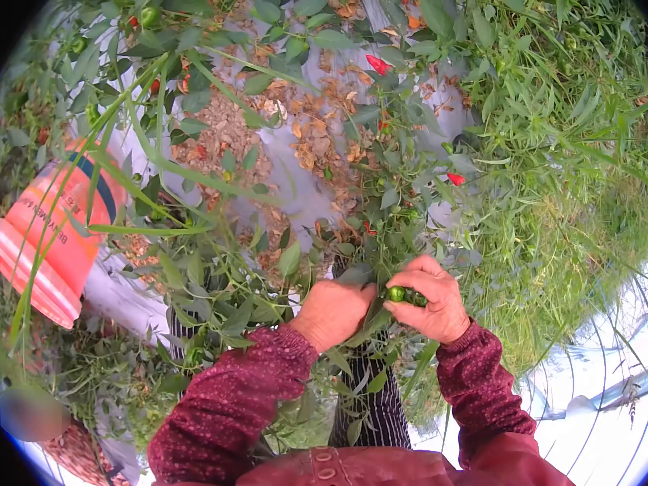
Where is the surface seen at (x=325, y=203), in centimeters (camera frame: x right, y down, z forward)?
(0.5, -10.2, 64.3)

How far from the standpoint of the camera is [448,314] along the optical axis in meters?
0.26

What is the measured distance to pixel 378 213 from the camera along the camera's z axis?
38.5cm

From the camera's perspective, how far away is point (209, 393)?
213 mm

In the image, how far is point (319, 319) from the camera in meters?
0.30

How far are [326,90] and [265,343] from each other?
0.46 metres

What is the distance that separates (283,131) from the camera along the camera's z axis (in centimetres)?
48.7

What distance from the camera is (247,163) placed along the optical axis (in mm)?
520

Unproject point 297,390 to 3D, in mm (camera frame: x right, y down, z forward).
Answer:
(-34, 176, 262)

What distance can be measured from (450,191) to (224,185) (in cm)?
49.6

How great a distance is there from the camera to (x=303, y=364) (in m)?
0.26

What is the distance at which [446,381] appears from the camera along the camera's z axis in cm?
27.9

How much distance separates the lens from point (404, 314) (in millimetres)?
274

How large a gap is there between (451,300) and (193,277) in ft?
1.09

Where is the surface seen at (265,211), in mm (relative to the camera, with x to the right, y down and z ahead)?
(-148, -78, 617)

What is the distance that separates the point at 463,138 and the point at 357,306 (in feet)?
1.52
